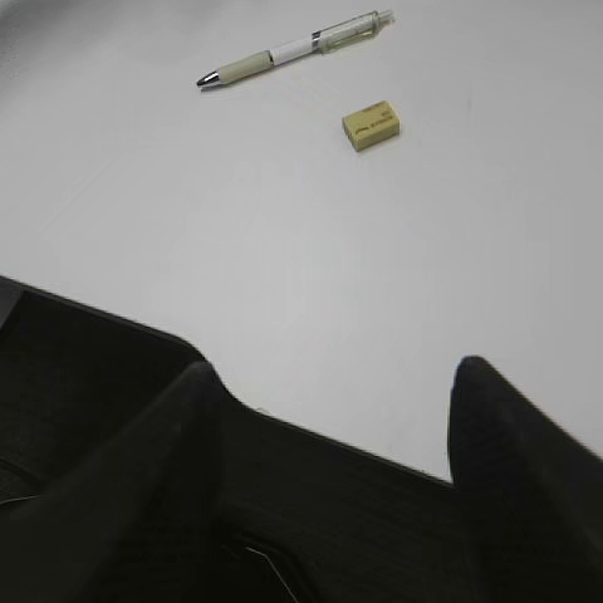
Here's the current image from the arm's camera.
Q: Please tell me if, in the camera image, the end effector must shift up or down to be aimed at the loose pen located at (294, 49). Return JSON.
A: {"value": "up"}
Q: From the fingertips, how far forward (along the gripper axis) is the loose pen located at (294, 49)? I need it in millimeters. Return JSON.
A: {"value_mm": 353}
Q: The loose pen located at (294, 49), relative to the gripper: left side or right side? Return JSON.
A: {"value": "left"}
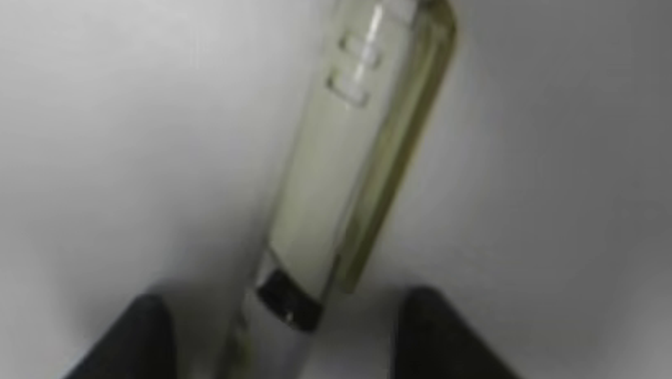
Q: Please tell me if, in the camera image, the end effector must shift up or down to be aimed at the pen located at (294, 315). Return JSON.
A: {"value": "up"}
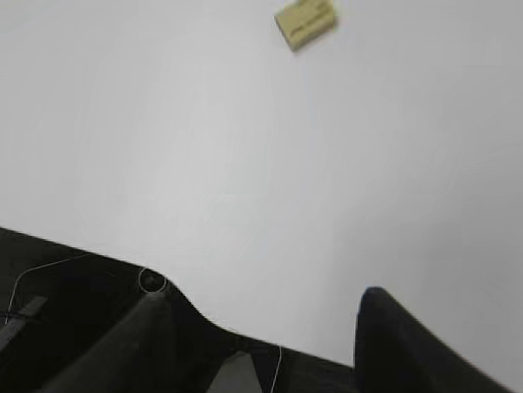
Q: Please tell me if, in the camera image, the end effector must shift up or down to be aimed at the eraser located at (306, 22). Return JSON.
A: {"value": "up"}
